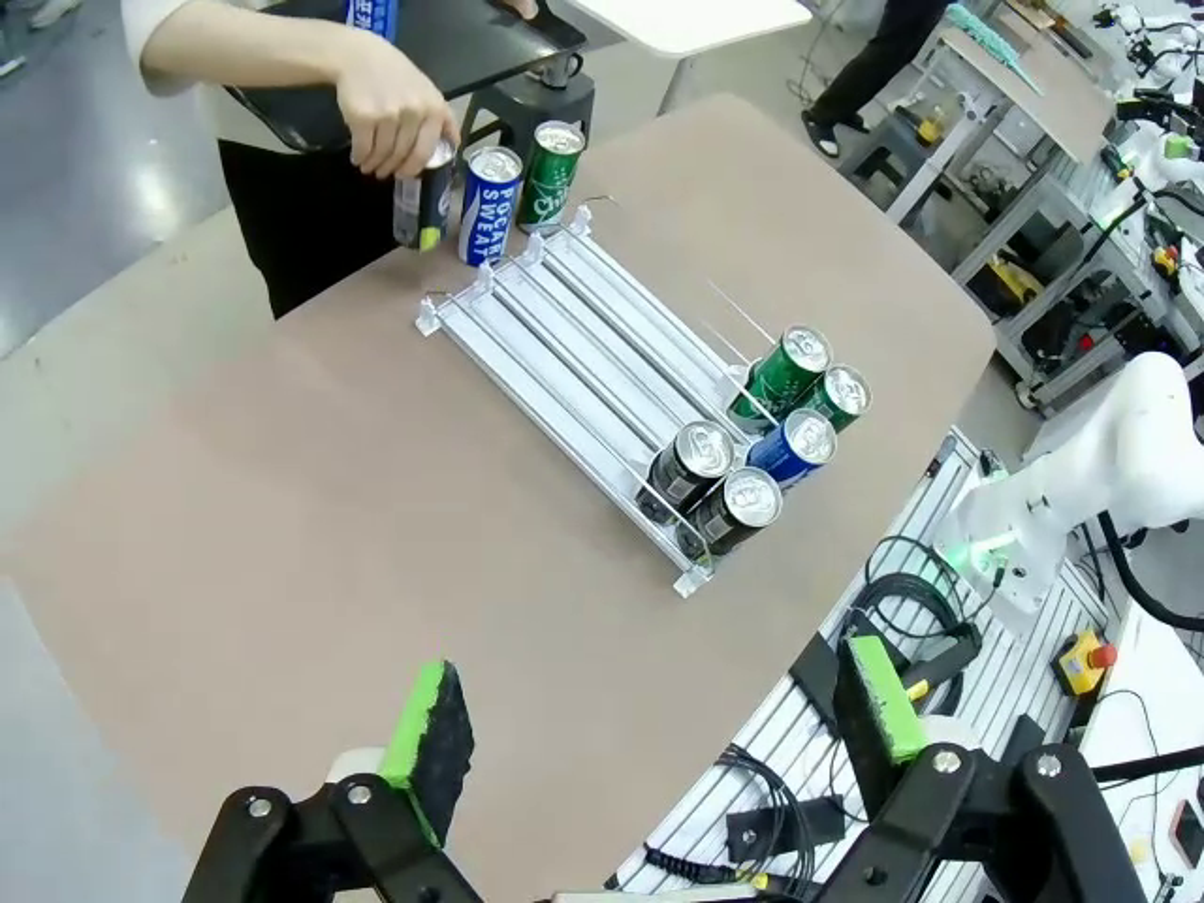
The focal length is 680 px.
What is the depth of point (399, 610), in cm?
55.1
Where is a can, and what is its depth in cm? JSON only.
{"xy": [700, 456], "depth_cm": 54.0}
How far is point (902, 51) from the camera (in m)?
2.10
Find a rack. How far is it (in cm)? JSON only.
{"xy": [561, 328], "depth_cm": 70.3}
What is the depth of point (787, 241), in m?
0.86
